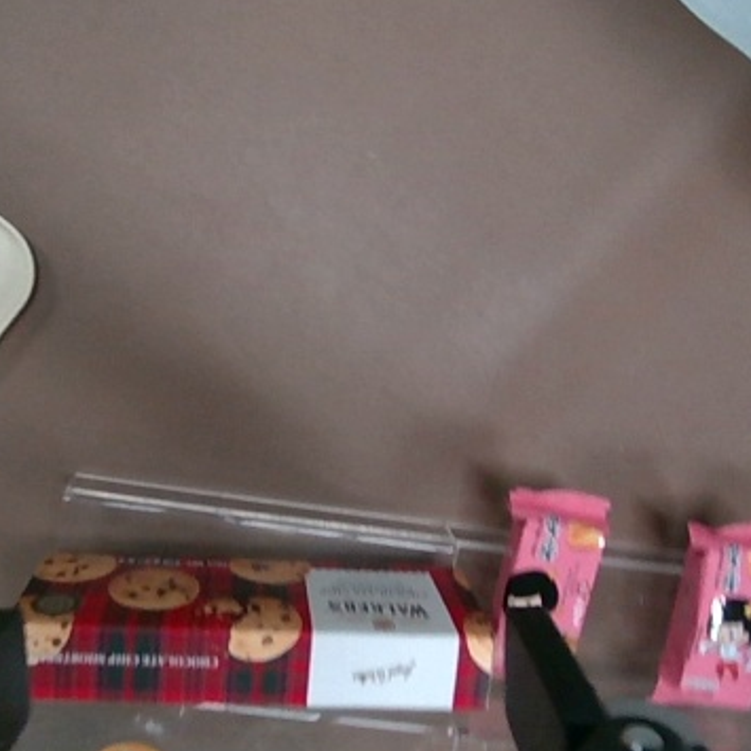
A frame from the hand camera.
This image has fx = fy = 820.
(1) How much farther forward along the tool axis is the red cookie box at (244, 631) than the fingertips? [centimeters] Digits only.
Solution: 22.3
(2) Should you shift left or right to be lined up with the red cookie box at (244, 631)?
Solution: left
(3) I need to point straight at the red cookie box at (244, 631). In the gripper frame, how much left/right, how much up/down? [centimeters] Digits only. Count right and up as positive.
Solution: (-3.0, -11.9)
